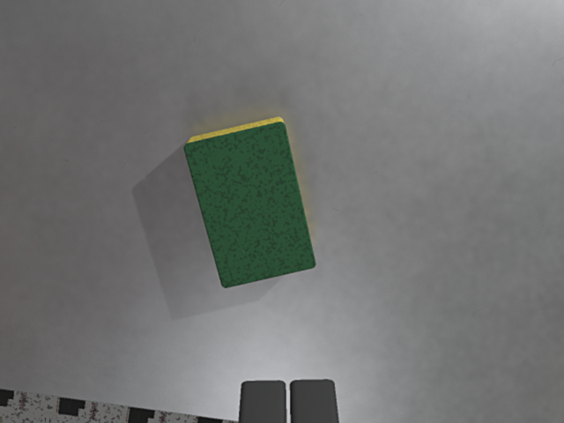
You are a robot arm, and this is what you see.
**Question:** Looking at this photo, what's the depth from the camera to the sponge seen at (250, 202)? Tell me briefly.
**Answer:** The depth of the sponge seen at (250, 202) is 36.3 centimetres.

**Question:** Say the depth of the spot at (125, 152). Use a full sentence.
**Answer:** From the lens, the spot at (125, 152) is about 38.3 centimetres away.

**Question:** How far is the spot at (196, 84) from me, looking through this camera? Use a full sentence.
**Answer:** The camera sees the spot at (196, 84) at a depth of 37.3 centimetres.

